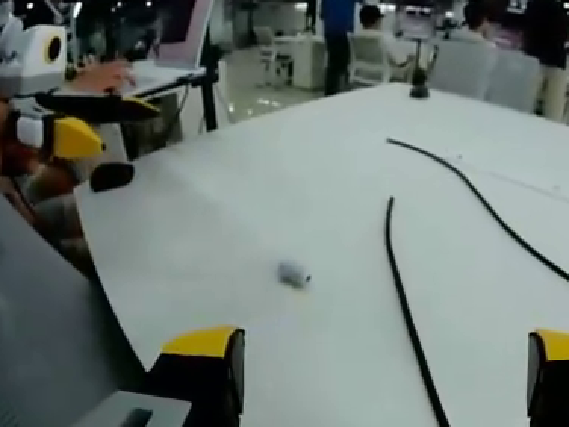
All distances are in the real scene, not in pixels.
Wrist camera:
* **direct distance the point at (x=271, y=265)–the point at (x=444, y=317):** 7.5 in
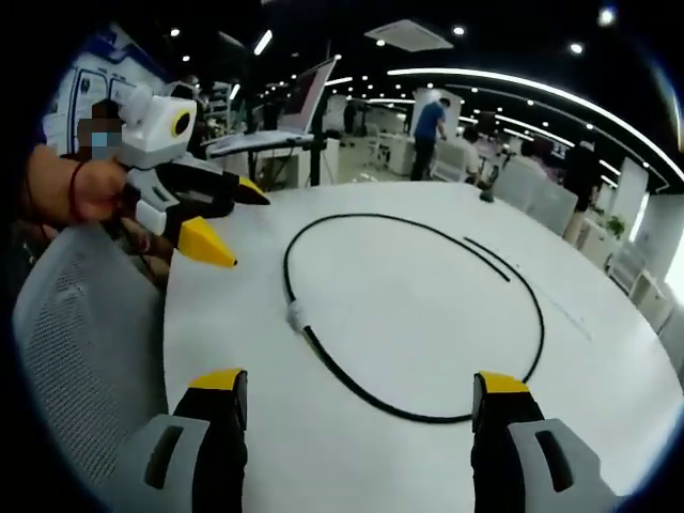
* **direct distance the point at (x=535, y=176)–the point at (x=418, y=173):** 109.2 in
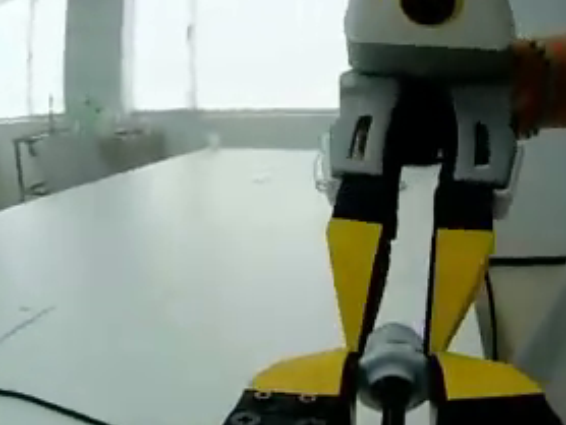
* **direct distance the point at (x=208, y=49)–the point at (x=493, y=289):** 93.5 in
